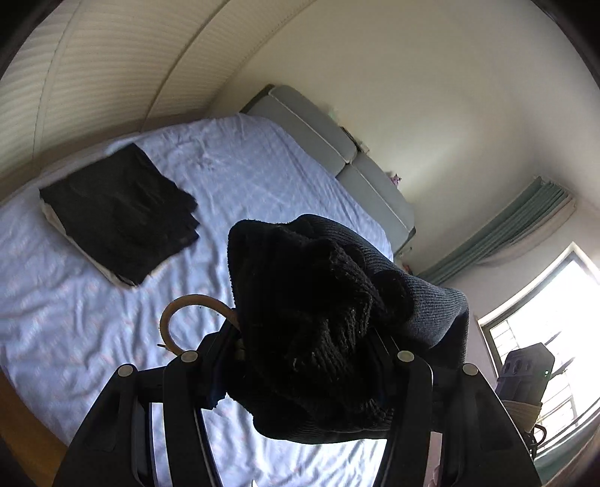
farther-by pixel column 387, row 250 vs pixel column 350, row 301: 1711 millimeters
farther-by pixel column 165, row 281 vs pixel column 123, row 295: 87 millimeters
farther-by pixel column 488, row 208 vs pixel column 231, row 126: 745 millimeters
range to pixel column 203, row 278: 520 millimeters
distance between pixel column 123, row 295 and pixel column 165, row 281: 107 millimeters
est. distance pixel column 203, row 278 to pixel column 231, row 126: 1104 millimeters
